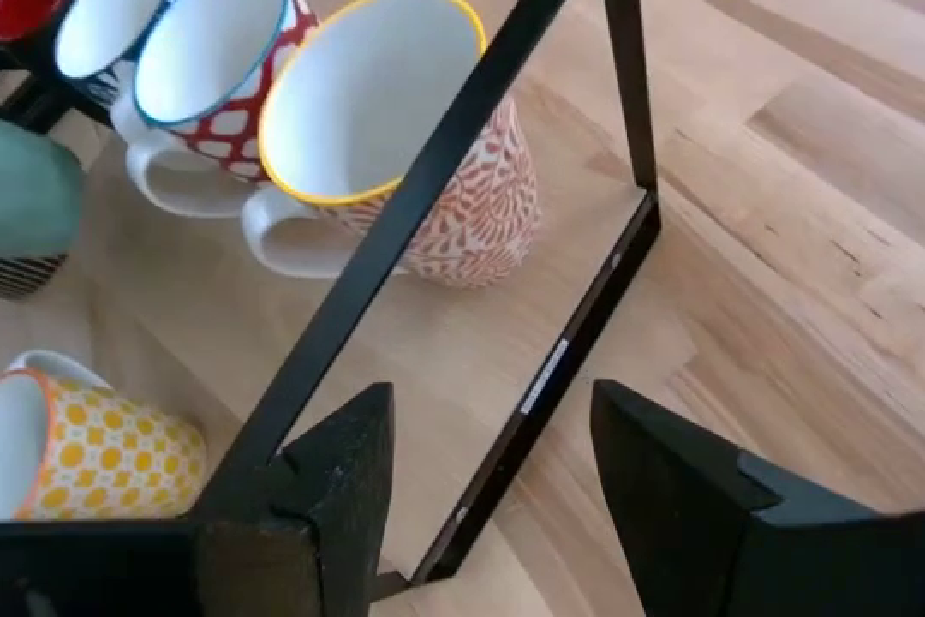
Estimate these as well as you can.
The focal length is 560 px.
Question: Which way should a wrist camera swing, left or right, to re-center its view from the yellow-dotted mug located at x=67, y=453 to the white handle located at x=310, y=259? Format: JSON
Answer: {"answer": "right"}

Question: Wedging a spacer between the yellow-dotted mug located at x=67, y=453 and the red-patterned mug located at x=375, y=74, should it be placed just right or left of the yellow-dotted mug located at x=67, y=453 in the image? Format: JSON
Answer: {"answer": "right"}

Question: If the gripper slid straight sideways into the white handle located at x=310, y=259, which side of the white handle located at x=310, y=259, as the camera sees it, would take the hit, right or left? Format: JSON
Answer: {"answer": "right"}

